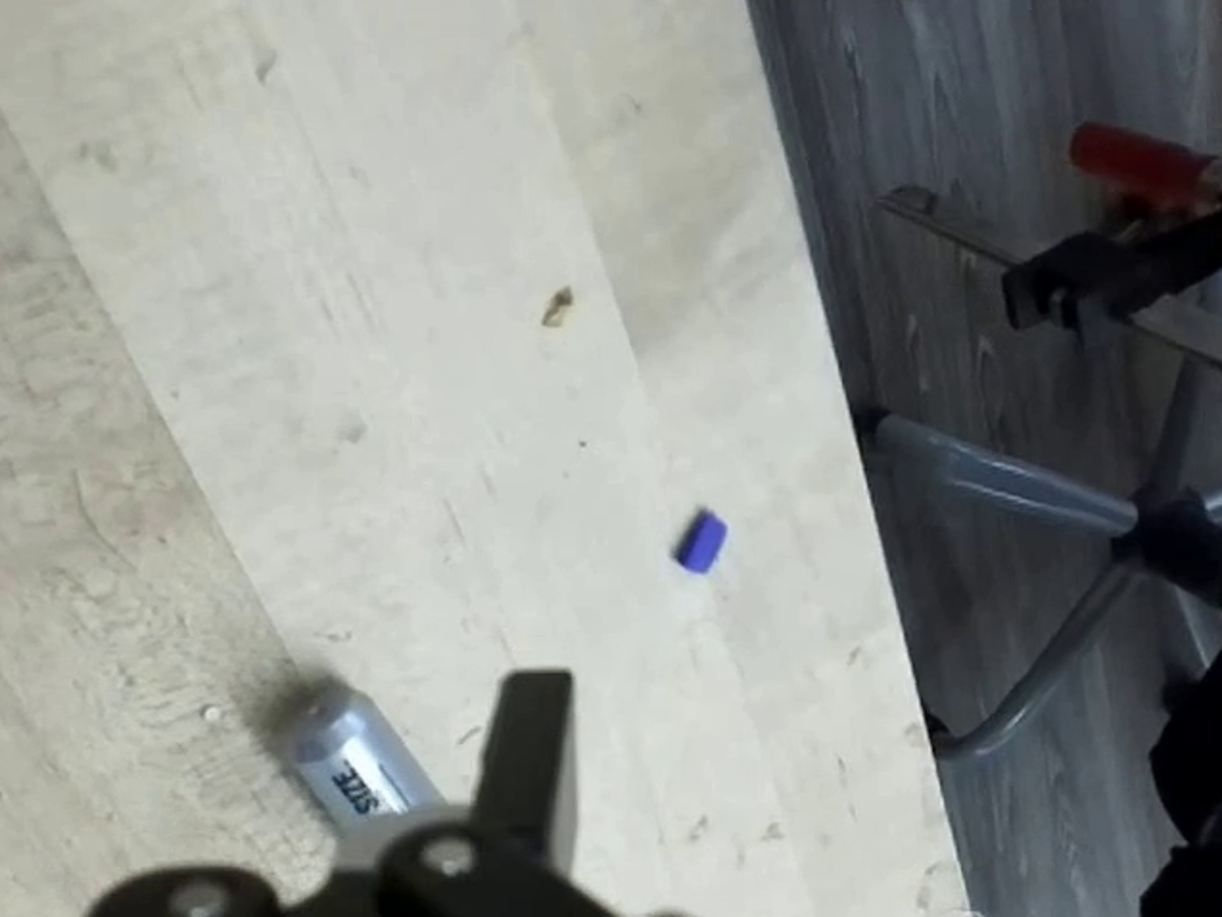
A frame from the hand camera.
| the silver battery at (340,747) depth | 0.293 m |
